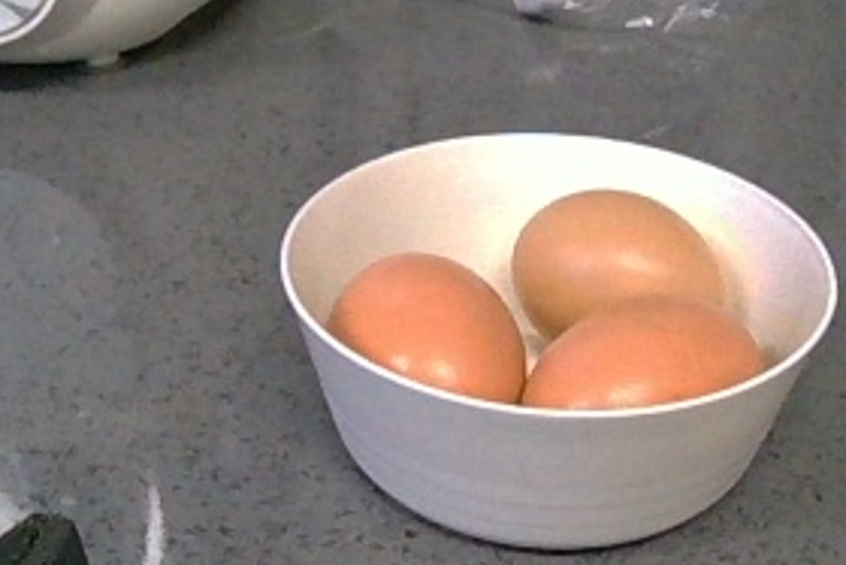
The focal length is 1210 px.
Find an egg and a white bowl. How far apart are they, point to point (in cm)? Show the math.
Egg: pixel (424, 315), depth ≈ 24.9 cm
White bowl: pixel (503, 472), depth ≈ 22.7 cm
Offset across the image ≈ 3.3 cm
Depth offset = 24.9 - 22.7 = 2.2 cm
Distance = √(offset across the image² + depth offset²) = √(3.3² + 2.2²) = 4.0 cm
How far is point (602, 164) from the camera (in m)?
0.305
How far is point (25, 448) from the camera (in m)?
0.275
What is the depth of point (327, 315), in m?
0.266
